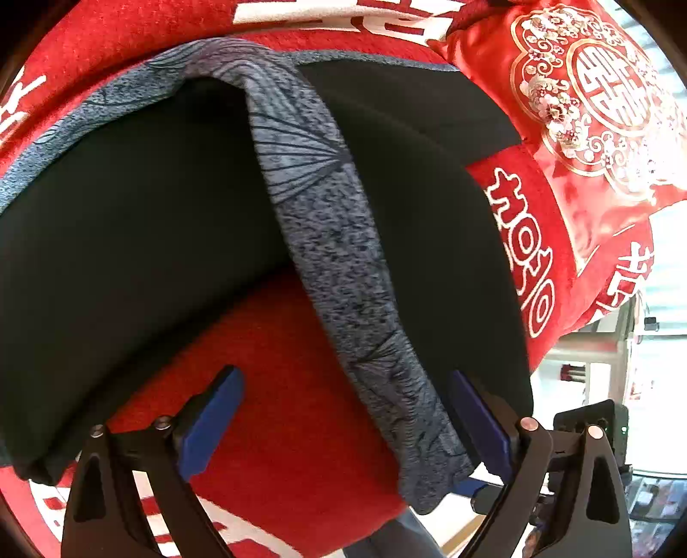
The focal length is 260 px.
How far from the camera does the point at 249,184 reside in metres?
0.113

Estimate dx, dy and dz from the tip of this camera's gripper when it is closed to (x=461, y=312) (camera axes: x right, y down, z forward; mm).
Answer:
(65, -23, 9)

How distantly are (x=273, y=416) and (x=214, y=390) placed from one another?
0.121 ft

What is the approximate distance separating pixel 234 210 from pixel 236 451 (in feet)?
0.374

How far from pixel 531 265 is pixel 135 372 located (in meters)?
0.287

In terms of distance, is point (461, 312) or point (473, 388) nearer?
point (473, 388)

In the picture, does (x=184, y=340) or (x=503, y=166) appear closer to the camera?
(x=184, y=340)

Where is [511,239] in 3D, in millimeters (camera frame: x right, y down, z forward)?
(134, -42, 182)

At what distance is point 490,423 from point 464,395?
22 millimetres

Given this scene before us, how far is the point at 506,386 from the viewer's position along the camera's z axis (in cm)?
15.3

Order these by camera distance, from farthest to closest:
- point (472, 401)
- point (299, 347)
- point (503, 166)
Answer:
point (503, 166)
point (299, 347)
point (472, 401)

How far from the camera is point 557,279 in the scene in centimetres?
21.2

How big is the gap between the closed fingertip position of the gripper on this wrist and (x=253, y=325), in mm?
48

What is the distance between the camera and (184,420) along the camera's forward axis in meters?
0.067

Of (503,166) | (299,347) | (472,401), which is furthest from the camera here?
(503,166)

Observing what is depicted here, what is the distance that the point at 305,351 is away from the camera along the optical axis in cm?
11.9

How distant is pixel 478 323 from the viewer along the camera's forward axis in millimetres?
144

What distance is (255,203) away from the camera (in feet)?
0.373

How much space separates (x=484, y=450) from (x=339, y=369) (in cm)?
7.5

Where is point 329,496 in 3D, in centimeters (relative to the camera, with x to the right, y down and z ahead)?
(-0.9, 11.6, 11.7)

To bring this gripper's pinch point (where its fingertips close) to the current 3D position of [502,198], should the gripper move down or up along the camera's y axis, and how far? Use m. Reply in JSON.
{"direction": "up", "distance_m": 0.113}

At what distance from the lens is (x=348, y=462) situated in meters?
0.122

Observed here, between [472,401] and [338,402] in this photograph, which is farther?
[338,402]

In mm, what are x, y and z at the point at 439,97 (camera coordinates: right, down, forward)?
(82, -169, 176)

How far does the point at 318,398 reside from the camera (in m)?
0.119

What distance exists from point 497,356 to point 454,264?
70mm

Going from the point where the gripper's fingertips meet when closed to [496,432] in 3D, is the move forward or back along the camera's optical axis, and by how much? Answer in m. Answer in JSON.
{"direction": "back", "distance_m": 0.065}
